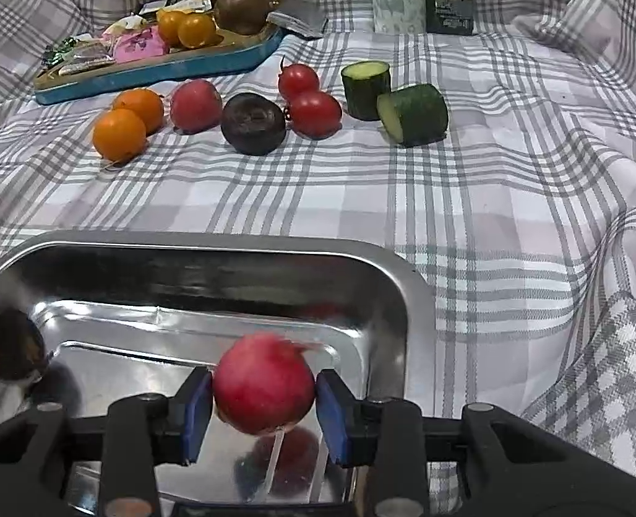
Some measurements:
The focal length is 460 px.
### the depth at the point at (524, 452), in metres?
The camera is 0.078 metres from the point at (524, 452).

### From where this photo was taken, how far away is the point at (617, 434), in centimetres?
Maybe 9.9 centimetres.

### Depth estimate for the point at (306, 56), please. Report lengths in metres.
Somewhere near 0.443 metres.

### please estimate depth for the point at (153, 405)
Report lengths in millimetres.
It's roughly 94 millimetres from the lens.

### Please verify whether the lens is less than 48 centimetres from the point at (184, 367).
yep

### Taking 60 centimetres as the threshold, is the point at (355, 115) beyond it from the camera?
nope

